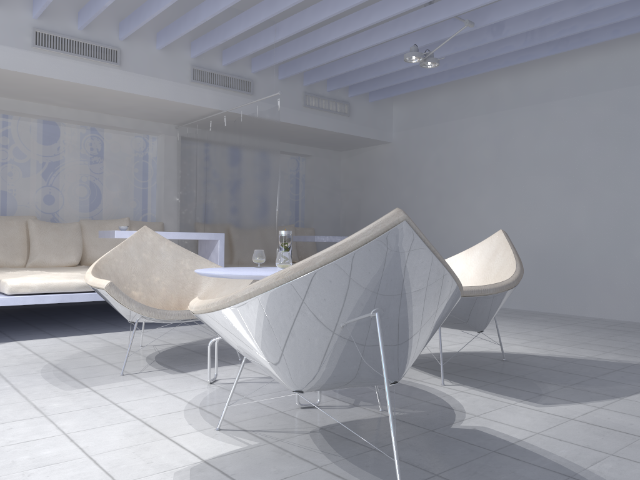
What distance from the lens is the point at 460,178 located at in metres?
6.44

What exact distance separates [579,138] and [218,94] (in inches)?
141

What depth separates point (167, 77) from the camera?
5.24 m

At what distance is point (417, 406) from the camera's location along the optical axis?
89.3 inches

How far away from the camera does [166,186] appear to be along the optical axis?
6297mm

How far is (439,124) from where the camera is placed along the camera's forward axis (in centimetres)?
669

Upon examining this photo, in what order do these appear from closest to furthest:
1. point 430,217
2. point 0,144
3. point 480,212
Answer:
point 0,144
point 480,212
point 430,217

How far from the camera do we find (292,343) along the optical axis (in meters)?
1.58

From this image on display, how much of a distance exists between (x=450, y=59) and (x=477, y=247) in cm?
300

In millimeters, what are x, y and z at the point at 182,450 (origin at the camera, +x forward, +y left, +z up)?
(1751, 435, -666)

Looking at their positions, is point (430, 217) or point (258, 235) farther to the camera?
point (430, 217)

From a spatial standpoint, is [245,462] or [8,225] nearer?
[245,462]

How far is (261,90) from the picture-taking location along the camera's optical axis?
593cm

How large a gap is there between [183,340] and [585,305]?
150 inches

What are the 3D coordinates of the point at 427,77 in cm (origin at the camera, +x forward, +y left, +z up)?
(626, -122, 183)

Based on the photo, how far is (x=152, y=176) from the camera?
252 inches

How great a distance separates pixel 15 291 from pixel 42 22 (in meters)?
2.37

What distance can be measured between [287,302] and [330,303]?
0.38 feet

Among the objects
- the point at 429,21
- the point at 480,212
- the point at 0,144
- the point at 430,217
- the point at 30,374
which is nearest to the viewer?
the point at 30,374

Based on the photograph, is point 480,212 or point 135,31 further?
point 480,212

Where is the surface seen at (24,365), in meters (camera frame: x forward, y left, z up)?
(2.90, 1.55, -0.66)

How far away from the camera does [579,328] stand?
453 centimetres

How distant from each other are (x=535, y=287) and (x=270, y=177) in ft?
9.71
